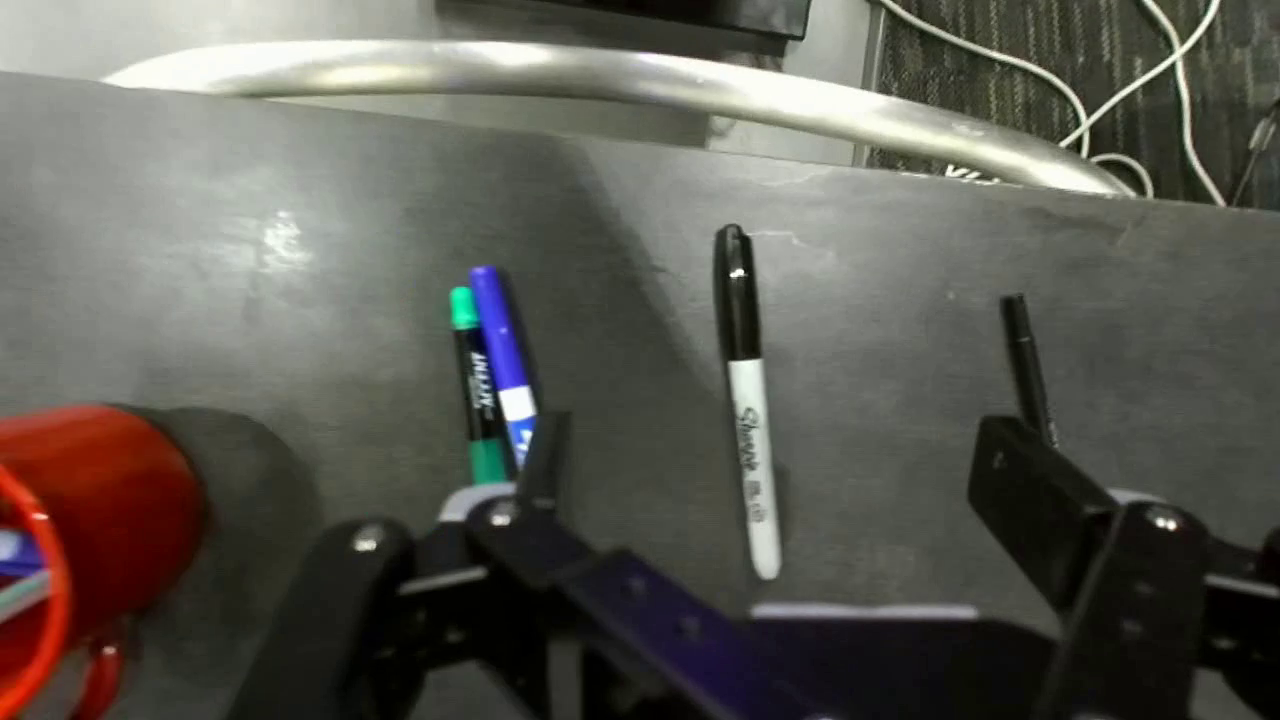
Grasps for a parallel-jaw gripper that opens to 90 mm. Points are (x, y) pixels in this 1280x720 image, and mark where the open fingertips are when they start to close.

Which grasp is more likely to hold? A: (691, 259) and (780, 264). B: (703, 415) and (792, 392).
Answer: B

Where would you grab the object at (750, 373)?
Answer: [[703, 406], [790, 398]]

